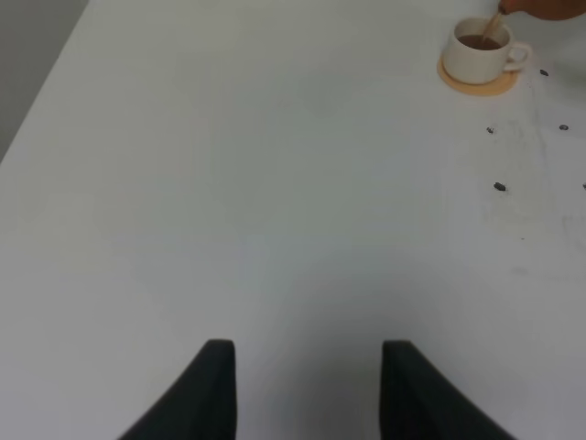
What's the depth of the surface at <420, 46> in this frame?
~55.2cm
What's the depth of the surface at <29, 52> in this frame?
~51.1cm
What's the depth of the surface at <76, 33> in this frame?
~56.4cm
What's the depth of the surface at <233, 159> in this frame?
~46.3cm
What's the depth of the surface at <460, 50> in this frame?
~48.4cm
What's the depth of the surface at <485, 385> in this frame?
~35.1cm
